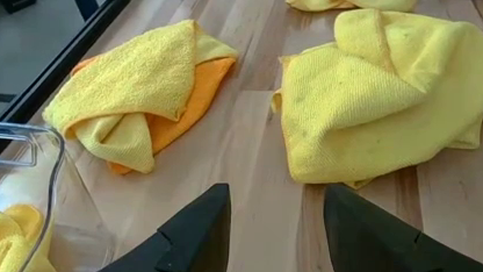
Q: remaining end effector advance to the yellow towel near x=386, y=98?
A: Estimated 16.1 centimetres.
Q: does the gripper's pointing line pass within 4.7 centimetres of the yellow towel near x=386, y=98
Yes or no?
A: no
